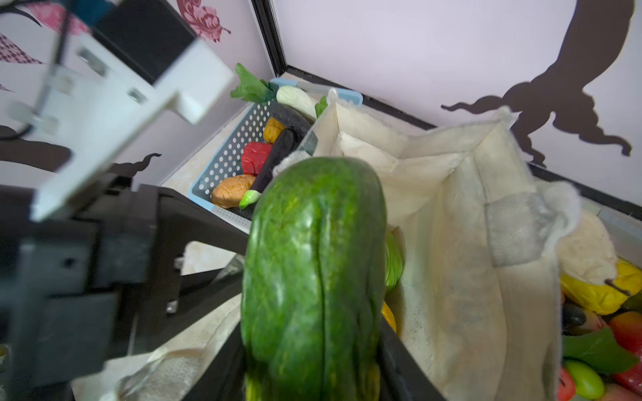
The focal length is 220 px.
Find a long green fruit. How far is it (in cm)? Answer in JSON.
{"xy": [312, 260], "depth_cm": 6.0}
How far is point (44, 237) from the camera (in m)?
0.07
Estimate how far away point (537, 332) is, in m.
0.11
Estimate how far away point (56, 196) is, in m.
0.08
